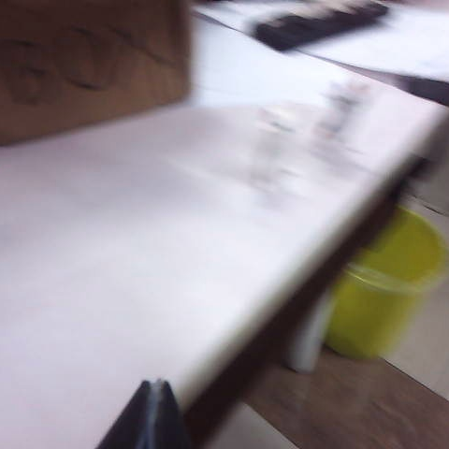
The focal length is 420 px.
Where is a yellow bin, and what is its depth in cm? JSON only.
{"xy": [381, 289], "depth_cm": 78.0}
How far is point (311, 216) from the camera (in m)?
0.27
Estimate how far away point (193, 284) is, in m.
0.24
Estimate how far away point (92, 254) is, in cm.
25.5
